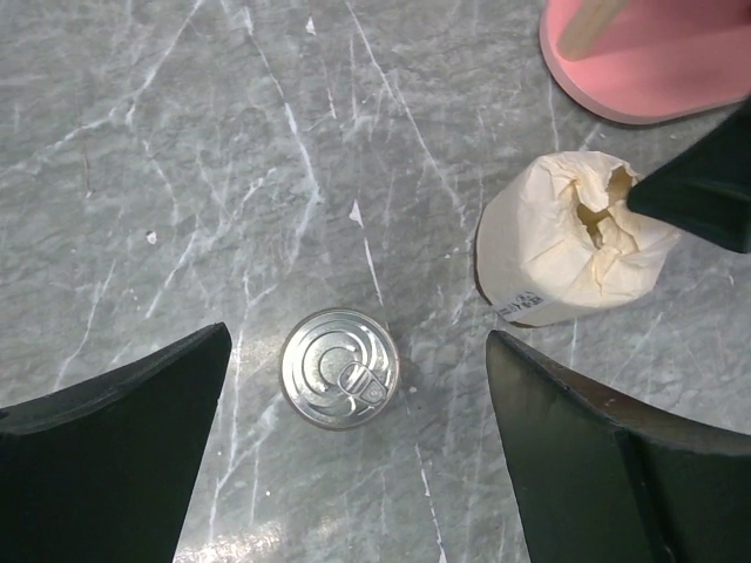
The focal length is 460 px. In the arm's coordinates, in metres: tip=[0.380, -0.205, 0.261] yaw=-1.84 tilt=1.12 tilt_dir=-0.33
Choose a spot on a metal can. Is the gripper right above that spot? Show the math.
Metal can: at (340, 358)
Spot straight below the gripper: (337, 365)
Error right in the image ≈ 0.002 m
Error up in the image ≈ 0.005 m
Image right, in the arm's axes = (cos(yaw), sin(yaw)) = (cos(-1.84), sin(-1.84)) = (-0.266, -0.964)
Image up, in the arm's axes = (-sin(yaw), cos(yaw)) = (0.964, -0.266)
Move = error right · image right + error up · image up = 0.002 · (-0.266, -0.964) + 0.005 · (0.964, -0.266) = (0.004, -0.003) m
New position = tip + move = (0.380, -0.205) + (0.004, -0.003) = (0.384, -0.208) m
Length of the move = √(0.004² + (-0.003)²) = 0.005 m
Lined up (within 0.02 m)? 0.005 < 0.02, so yes
